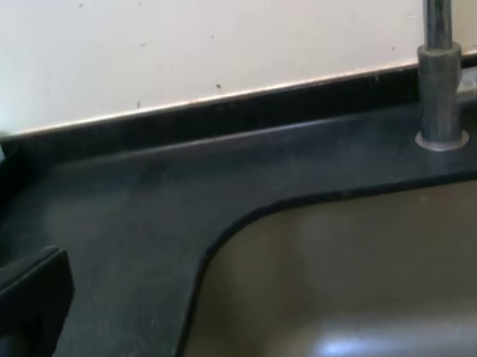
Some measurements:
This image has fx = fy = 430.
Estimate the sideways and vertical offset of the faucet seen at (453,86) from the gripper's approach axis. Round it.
6 inches to the right, 3 inches down.
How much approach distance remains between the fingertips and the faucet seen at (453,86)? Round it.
11 inches.
